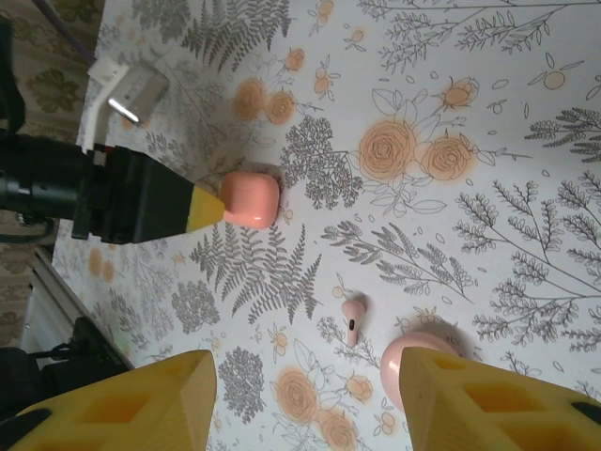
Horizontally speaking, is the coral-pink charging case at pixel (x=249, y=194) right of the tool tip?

no

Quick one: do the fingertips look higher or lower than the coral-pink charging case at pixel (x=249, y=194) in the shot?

lower

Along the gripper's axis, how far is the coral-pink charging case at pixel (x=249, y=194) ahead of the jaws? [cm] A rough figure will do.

21

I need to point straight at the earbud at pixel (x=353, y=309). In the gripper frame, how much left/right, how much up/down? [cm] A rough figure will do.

right: 3, then down: 8

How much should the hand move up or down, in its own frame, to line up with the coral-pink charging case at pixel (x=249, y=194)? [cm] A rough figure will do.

down: 3

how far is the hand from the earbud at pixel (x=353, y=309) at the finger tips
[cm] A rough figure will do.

15

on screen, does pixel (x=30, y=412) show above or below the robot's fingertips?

below

